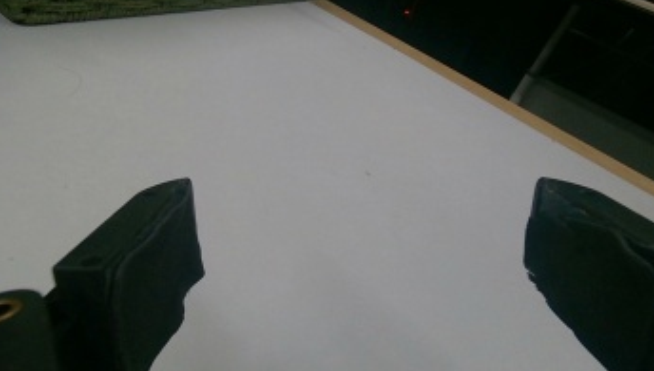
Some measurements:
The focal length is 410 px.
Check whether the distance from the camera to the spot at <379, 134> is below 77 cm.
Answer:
yes
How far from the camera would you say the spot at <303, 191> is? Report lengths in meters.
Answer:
Looks like 0.248 m.
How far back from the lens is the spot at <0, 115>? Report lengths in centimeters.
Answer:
Approximately 22.3 cm.
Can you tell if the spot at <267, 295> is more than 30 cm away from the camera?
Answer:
no
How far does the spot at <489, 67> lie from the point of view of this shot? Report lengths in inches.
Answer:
Roughly 64.7 in from the viewpoint.
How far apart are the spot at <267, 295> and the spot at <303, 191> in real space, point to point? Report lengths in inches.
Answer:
Estimated: 3.1 in.
